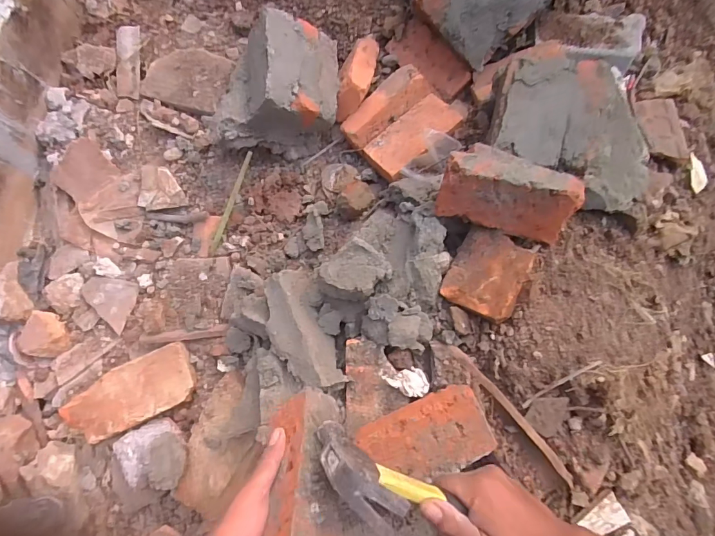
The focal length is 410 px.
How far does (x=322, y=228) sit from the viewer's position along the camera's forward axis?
0.65 metres

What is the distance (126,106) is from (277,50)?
326mm

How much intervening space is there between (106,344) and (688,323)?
1.02 m

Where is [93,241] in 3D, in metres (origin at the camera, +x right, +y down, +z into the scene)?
(-0.443, -0.045, 0.687)

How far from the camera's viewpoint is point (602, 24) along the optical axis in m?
0.72

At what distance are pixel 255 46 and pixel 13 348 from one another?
2.005 ft

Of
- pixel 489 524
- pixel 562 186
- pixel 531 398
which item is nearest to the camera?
pixel 489 524

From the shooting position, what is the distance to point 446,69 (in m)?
0.74

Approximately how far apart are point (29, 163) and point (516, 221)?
79.3 cm

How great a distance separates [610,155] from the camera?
572 millimetres

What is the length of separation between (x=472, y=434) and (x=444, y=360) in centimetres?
9.3

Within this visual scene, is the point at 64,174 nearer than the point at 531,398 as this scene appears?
No

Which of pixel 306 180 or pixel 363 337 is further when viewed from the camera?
pixel 306 180

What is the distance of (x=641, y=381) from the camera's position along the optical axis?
0.58 m

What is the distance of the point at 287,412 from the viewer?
19.98 inches

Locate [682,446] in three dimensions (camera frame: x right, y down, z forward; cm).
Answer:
(56.2, 30.9, 70.8)

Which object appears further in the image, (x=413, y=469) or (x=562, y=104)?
(x=562, y=104)

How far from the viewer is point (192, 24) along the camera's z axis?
0.77 m

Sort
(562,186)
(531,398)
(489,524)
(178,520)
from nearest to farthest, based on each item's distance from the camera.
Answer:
(489,524) < (562,186) < (531,398) < (178,520)

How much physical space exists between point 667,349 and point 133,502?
2.788ft

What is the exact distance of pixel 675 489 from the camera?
0.66m

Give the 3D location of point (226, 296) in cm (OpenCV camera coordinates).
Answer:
(-20.4, 4.4, 63.6)

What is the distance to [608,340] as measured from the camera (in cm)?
53.9
